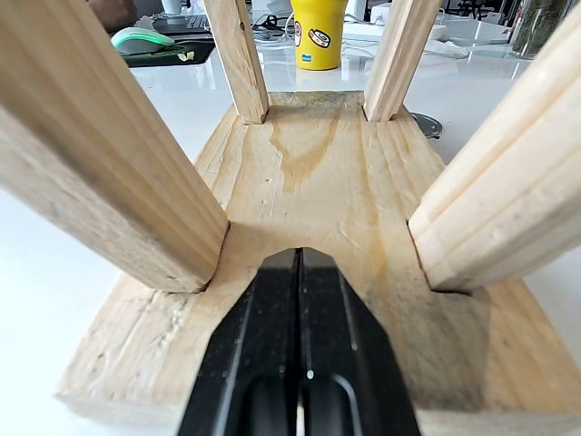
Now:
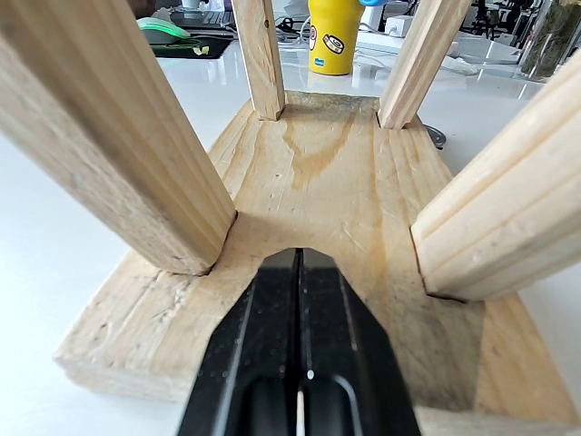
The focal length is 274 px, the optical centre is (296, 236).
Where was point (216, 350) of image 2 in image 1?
on the gripper
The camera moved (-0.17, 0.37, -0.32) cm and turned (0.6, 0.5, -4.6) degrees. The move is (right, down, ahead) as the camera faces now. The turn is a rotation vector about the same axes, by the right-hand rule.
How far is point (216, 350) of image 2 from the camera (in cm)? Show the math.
Match in image 1: it moves with the camera, so can't triangulate
Depth ≈ 5.8 cm
